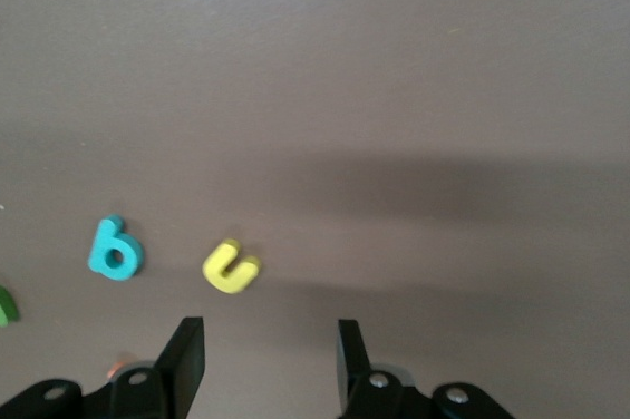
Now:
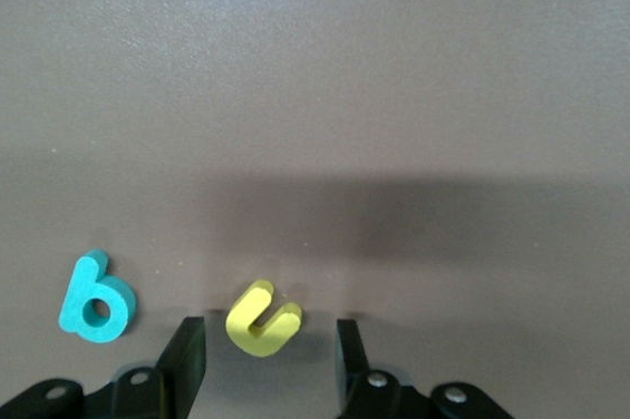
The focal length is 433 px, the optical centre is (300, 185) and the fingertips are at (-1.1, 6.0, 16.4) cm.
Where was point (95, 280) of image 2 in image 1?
[113, 236]
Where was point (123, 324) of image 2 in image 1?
[133, 268]
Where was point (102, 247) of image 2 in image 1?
[118, 212]
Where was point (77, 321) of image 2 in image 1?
[101, 264]
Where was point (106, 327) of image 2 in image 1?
[121, 269]
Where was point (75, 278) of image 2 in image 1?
[98, 234]
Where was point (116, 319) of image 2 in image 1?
[128, 264]
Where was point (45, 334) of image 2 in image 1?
[79, 273]
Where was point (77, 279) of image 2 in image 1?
[100, 234]
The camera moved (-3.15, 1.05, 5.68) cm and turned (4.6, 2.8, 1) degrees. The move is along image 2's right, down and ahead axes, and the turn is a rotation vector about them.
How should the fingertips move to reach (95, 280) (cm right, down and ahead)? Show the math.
In image 1: (113, 236)
Lens distortion: small
Without the rotation = (113, 236) rotated by (-4.6, -2.8, -1) degrees = (86, 277)
Shift in x = 86 − 95 = -9 px, too small to triangulate
Depth ≈ 15.6 cm
Right of the camera = (x − centre x) × depth ÷ focal length = (95 − 300) × 15.6 ÷ 433 = -7.4 cm
Down from the camera = (y − centre y) × depth ÷ focal length = (280 − 185) × 15.6 ÷ 433 = 3.4 cm
Offset = (right, down, depth) − fingertips = (-7.4, 3.4, 15.6) − (-1.1, 6.0, 16.4) = (-6.3, -2.6, -0.8) cm
Would closing now pinch that exact spot? no
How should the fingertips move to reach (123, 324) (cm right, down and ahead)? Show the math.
In image 1: (133, 268)
Lens distortion: small
Without the rotation = (133, 268) rotated by (-4.6, -2.8, -1) degrees = (107, 310)
Shift in x = 107 − 123 = -16 px
Pixels from centre = 107 − 300 = -193 px
Depth = (focal length × move right − pixels from centre × move ahead) ÷ shift = (433 × (-3.15) − (-193) × 5.68) ÷ (-16) = (-1363.95 − (-1096.24)) ÷ (-16) = -267.71 ÷ (-16) = 16.7 cm
Right of the camera = (x − centre x) × depth ÷ focal length = (123 − 300) × 16.7 ÷ 433 = -6.8 cm
Down from the camera = (y − centre y) × depth ÷ focal length = (324 − 185) × 16.7 ÷ 433 = 5.4 cm
Offset = (right, down, depth) − fingertips = (-6.8, 5.4, 16.7) − (-1.1, 6.0, 16.4) = (-5.7, -0.6, 0.3) cm
Would closing now pinch that exact spot? no
